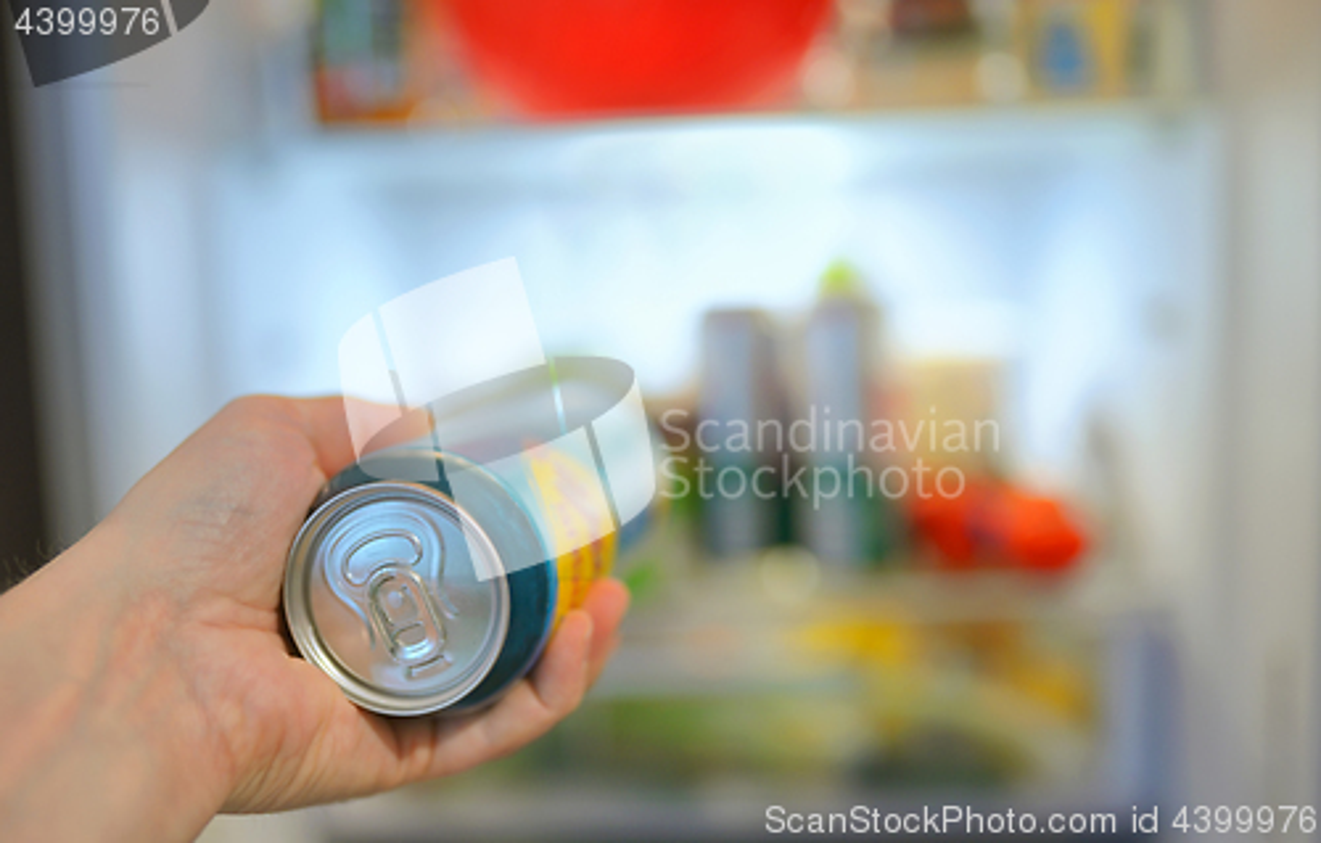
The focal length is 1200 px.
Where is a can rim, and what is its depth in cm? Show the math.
Pixel: (328, 656)
Edge pixels: (339, 492), (437, 709)
Size in pixels = √((437 - 339)² + (709 - 492)²) = 238 px
Physical size ≈ 5.8 cm
Distance = focal length × physical size / size in pixels = 1200 × 5.8 / 238 = 29.2 cm
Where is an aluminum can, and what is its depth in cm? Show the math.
Pixel: (437, 577)
Edge pixels: (289, 624), (643, 519)
Size in pixels = √((643 - 289)² + (624 - 519)²) = 369 px
Physical size ≈ 8.8 cm
Distance = focal length × physical size / size in pixels = 1200 × 8.8 / 369 = 28.6 cm
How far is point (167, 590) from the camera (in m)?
0.296
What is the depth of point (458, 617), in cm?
28.3
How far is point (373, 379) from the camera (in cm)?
34.0
